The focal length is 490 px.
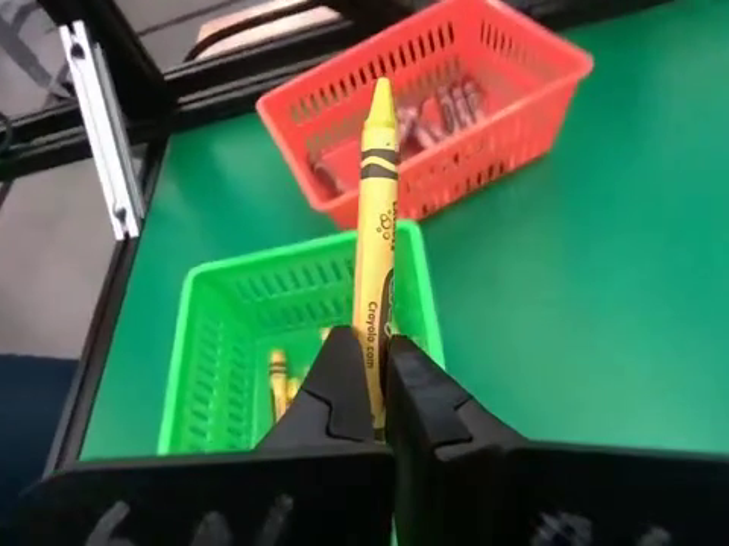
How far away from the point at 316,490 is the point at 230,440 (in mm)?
204

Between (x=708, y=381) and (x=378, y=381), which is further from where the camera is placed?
(x=708, y=381)

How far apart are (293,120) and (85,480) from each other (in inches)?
11.66

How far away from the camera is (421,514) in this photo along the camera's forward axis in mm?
69

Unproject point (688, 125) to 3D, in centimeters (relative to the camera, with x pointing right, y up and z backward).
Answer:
(18.2, 8.3, -29.0)

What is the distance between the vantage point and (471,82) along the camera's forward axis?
329 mm

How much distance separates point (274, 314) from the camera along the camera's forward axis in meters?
0.262

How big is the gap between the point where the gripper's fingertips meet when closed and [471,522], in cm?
5.9

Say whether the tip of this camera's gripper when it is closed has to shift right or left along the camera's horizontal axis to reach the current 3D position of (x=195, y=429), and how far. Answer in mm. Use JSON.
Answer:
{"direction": "left", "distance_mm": 73}

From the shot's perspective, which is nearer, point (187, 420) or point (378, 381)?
point (378, 381)

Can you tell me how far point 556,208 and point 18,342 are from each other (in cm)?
157.3

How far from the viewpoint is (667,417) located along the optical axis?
20.9cm

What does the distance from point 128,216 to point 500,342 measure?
268mm

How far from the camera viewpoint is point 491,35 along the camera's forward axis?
0.299 meters

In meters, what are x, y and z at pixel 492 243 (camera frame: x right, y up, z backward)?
(0.070, 0.016, -0.277)

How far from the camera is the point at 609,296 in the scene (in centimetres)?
24.5

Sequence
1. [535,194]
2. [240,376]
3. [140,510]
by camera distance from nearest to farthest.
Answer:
[140,510]
[240,376]
[535,194]

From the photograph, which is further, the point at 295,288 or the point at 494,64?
the point at 494,64

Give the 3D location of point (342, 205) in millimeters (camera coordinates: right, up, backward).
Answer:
(-11, 33, -241)

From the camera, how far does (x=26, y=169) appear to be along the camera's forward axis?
42.5 cm

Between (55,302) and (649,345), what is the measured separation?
1600 millimetres

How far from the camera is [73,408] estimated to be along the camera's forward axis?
274 mm

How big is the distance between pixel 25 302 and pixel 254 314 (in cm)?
156.5

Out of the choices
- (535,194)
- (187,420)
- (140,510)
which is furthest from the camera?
(535,194)

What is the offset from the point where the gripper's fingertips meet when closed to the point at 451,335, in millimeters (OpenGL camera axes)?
(41, -13, -144)

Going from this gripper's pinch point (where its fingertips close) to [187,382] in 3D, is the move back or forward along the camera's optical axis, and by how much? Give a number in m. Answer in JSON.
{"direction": "forward", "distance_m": 0.097}

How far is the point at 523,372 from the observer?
0.235 meters
